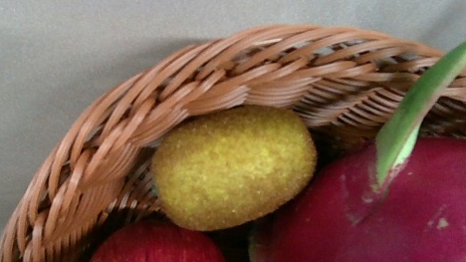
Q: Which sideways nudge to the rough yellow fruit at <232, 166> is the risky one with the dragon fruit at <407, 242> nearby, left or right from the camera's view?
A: right
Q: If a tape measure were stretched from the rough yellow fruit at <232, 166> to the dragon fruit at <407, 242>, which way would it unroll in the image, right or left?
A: right
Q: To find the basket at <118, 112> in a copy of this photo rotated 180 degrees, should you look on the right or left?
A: right
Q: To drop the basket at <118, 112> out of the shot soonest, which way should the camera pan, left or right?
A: right
